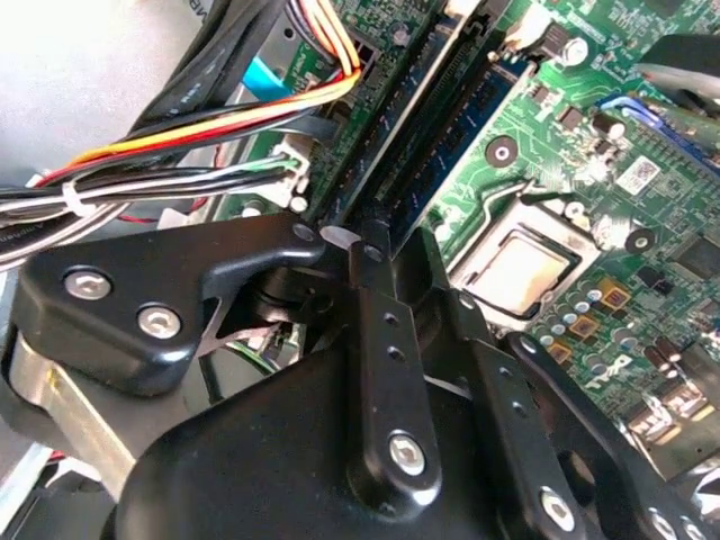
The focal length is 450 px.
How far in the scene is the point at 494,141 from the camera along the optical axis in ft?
0.53

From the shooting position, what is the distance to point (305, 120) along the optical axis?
0.395 ft

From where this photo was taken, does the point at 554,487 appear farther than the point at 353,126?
No

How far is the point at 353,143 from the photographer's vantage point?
160 millimetres

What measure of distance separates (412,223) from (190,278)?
89 millimetres

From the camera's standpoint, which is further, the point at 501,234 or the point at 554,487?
the point at 501,234

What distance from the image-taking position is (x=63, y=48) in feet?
0.51

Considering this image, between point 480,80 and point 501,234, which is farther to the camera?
point 501,234

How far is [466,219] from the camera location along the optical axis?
0.589ft

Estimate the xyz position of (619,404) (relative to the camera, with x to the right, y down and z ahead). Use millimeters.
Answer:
(141, 75, 239)

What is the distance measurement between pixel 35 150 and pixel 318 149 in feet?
0.38

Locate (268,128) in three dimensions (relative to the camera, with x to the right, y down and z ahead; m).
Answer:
(-0.023, -0.035, 0.115)

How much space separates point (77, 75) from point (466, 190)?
0.15 meters

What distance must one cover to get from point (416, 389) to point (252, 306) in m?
0.05

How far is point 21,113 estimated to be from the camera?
168mm

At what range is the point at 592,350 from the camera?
21.8 cm

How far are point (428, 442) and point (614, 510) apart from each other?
45 mm

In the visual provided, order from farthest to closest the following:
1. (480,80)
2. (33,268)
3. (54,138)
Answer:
(54,138), (480,80), (33,268)

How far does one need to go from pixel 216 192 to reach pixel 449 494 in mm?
95

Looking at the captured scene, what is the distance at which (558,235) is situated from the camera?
0.18m

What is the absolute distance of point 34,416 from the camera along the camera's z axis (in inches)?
3.04

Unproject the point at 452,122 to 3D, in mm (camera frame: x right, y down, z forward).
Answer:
(31, -47, 146)

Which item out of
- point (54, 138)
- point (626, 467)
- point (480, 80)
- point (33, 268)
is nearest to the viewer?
point (33, 268)
